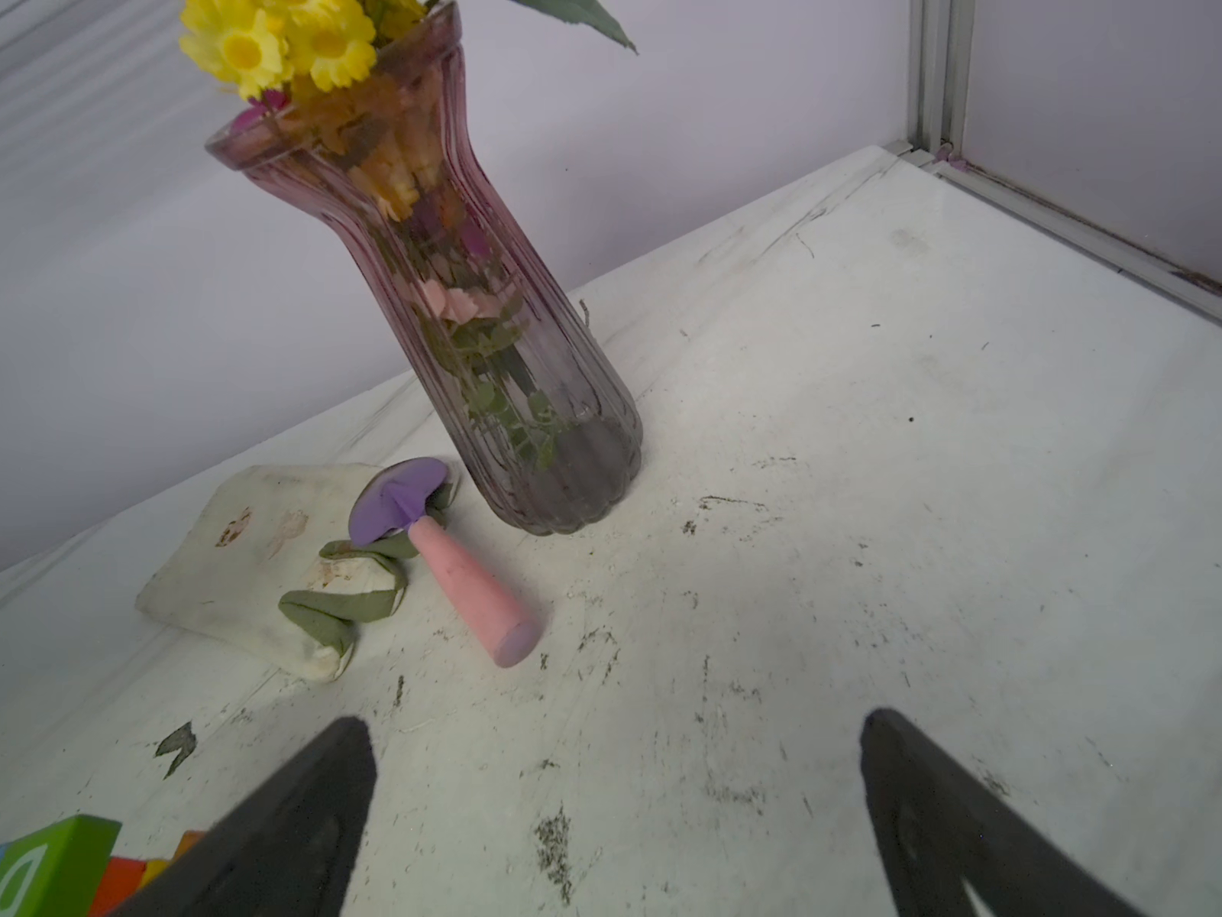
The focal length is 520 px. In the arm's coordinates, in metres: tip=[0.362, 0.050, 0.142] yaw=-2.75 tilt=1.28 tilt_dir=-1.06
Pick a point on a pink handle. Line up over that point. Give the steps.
Pink handle: at (503, 625)
Spot straight below the gripper: (743, 858)
Error right in the image ~ -0.092 m
Error up in the image ~ 0.084 m
Image right, in the arm's axes = (cos(yaw), sin(yaw)) = (cos(-2.75), sin(-2.75)) = (-0.924, -0.382)
Image up, in the arm's axes = (-sin(yaw), cos(yaw)) = (0.382, -0.924)
Move = error right * image right + error up * image up = -0.092 * (-0.924, -0.382) + 0.084 * (0.382, -0.924) = (0.117, -0.042) m
Target = tip + move = (0.362, 0.050) + (0.117, -0.042) = (0.479, 0.008) m
Length of the move = sqrt(0.117**2 + (-0.042)**2) = 0.124 m
Lined up before moving (within 0.02 m)? 0.124 >= 0.02, so no
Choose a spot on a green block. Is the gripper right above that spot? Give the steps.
Green block: at (50, 870)
Spot straight below the gripper: (743, 858)
Error right in the image ~ -0.191 m
Error up in the image ~ -0.006 m
Image right, in the arm's axes = (cos(yaw), sin(yaw)) = (cos(-2.75), sin(-2.75)) = (-0.924, -0.382)
Image up, in the arm's axes = (-sin(yaw), cos(yaw)) = (0.382, -0.924)
Move = error right * image right + error up * image up = -0.191 * (-0.924, -0.382) + (-0.006) * (0.382, -0.924) = (0.174, 0.079) m
Target = tip + move = (0.362, 0.050) + (0.174, 0.079) = (0.536, 0.129) m
Length of the move = sqrt(0.174**2 + 0.079**2) = 0.191 m
Lined up (within 0.02 m)? 0.191 >= 0.02, so no
